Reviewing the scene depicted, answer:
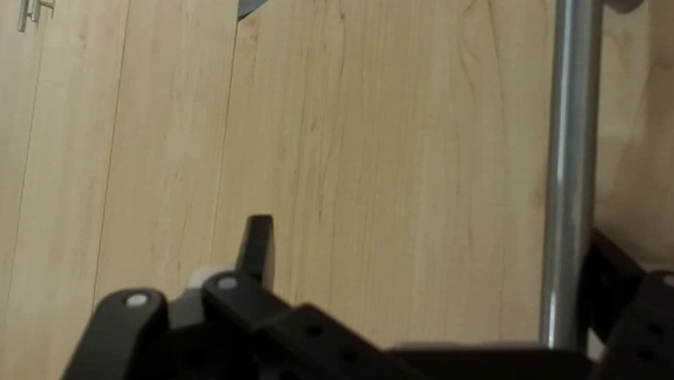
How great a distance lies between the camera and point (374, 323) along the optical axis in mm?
301

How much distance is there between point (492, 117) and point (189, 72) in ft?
1.120

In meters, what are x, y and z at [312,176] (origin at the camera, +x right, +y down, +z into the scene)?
(-0.017, -0.010, 0.354)

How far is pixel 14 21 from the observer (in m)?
1.099

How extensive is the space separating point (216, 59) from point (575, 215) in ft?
1.284

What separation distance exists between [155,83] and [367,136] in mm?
334

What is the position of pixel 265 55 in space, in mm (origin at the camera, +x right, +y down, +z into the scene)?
(-59, -110, 413)

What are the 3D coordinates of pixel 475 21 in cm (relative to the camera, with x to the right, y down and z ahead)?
(7.5, -9.2, 27.7)

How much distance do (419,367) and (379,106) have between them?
0.243 meters

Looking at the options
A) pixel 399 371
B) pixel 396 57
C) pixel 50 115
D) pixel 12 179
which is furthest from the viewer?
pixel 12 179

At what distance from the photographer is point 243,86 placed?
1.413 feet

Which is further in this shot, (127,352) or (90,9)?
(90,9)

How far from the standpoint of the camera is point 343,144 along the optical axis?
0.337m

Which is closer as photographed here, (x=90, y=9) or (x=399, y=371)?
(x=399, y=371)

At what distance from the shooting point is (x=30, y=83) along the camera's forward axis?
0.950 meters

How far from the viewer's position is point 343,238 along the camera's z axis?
32.7cm

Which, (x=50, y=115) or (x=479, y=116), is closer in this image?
(x=479, y=116)

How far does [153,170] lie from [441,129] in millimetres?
358

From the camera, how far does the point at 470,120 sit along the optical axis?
0.890 ft

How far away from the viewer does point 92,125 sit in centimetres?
68.1

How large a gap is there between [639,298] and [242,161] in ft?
1.125

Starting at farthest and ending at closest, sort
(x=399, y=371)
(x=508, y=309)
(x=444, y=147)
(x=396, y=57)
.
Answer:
(x=396, y=57)
(x=444, y=147)
(x=508, y=309)
(x=399, y=371)

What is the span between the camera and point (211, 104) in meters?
0.465
